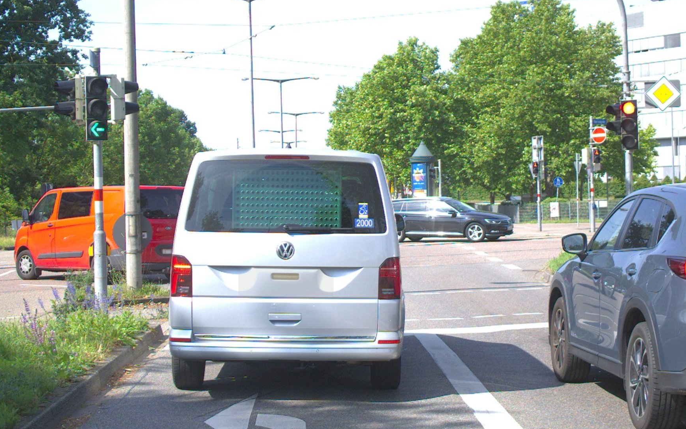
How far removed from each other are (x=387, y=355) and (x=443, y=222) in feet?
112

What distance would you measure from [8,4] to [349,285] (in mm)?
65148

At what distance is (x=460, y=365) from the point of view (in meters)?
12.7

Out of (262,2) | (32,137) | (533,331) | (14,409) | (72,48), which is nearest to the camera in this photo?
(14,409)

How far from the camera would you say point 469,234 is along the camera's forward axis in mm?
43347

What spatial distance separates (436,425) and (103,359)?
11.1 feet

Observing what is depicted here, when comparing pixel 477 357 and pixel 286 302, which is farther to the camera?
pixel 477 357

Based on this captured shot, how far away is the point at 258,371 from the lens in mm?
9945

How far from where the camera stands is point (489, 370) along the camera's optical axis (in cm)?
1237

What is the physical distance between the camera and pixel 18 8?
73.7 meters

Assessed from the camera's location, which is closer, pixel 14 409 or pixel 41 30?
pixel 14 409

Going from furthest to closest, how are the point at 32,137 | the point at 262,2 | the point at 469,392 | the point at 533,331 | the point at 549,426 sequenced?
the point at 32,137, the point at 262,2, the point at 533,331, the point at 469,392, the point at 549,426

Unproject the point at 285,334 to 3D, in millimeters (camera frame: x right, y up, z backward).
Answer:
(-418, -867, -9807)

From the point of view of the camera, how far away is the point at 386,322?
9.92 meters

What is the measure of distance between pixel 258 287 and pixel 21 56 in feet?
216

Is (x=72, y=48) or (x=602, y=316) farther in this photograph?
(x=72, y=48)

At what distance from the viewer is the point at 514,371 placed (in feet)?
40.5

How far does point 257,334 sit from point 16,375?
184cm

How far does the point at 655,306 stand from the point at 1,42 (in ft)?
196

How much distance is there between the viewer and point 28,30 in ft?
229

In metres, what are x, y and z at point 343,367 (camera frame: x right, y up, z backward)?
(0.01, -1.11, -9.80)

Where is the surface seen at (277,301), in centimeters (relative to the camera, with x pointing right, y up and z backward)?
(-48, -63, -986)

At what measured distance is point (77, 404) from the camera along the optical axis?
31.1 ft
